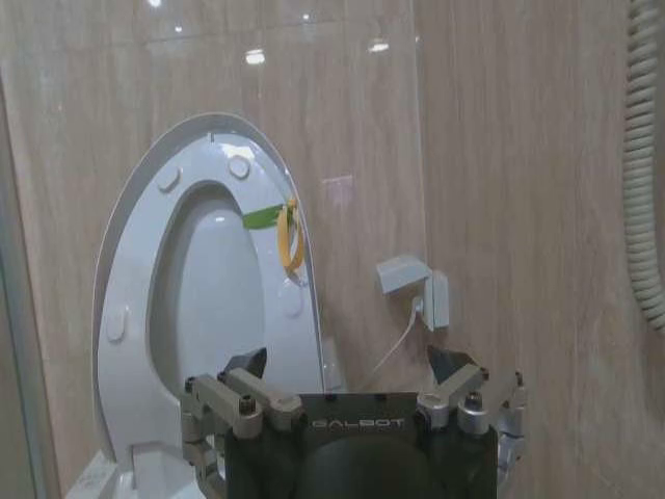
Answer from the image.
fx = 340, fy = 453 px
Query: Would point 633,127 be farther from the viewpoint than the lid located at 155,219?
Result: no
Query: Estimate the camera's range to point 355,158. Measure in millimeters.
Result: 913 millimeters or so.
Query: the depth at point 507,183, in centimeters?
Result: Somewhere near 51.7 centimeters.
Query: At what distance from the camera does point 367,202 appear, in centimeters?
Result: It's roughly 92.1 centimeters from the lens.
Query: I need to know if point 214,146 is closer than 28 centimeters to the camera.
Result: no
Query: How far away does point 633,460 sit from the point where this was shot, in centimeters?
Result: I'd estimate 32.9 centimeters.
